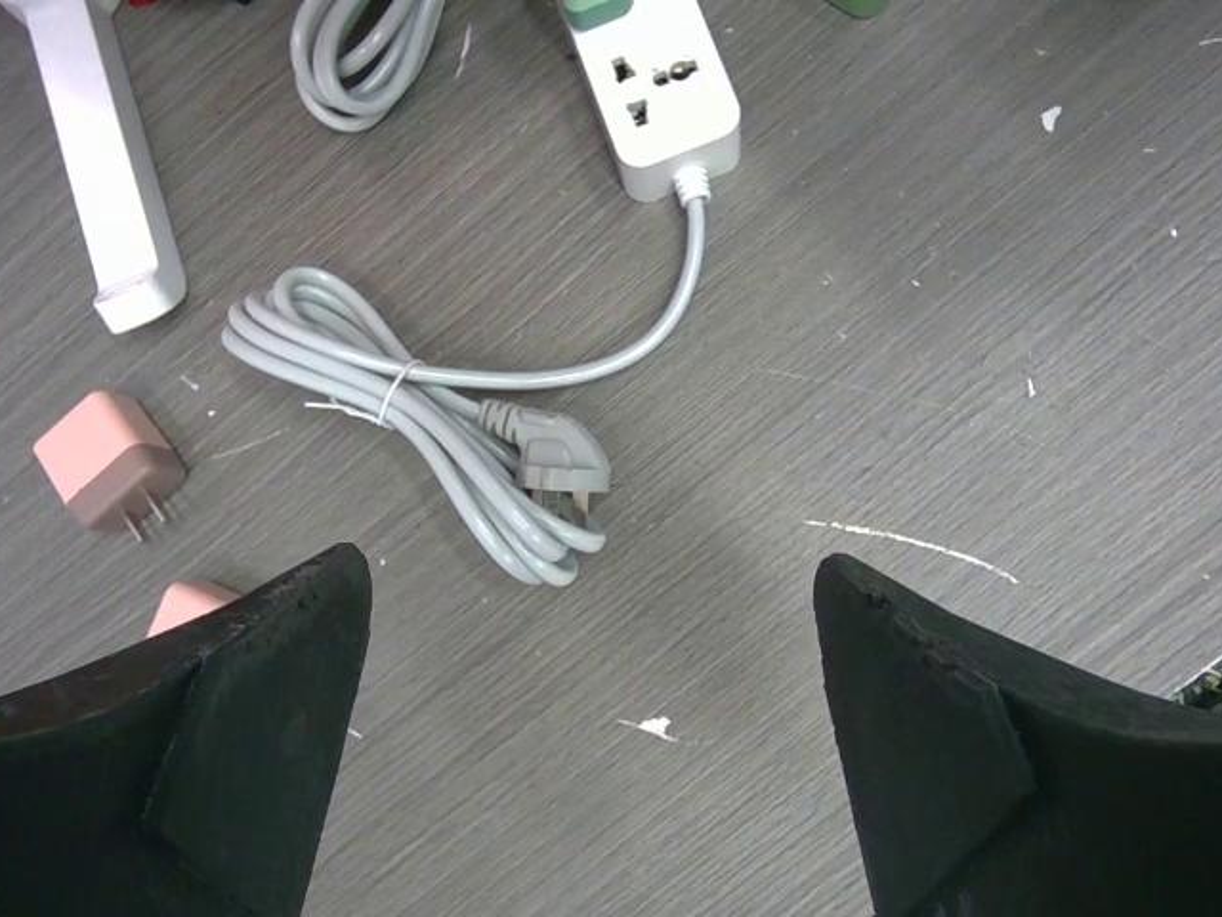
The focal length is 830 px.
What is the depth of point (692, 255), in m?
0.32
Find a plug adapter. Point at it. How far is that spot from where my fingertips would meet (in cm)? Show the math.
Where the fingertips would meet: at (589, 563), depth ≈ 14.9 cm
Plug adapter: at (646, 46), depth ≈ 31.0 cm
Ahead = object depth - fingertip depth = 31.0 - 14.9 = 16.1 cm
Right of the fingertips ≈ 1.9 cm
Down from the fingertips ≈ -17.5 cm
Straight-line distance = √(ahead² + right² + down²) = √(16.1² + 1.9² + (-17.5)²) = 23.9 cm
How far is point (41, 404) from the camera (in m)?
0.37
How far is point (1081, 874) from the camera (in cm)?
6.6
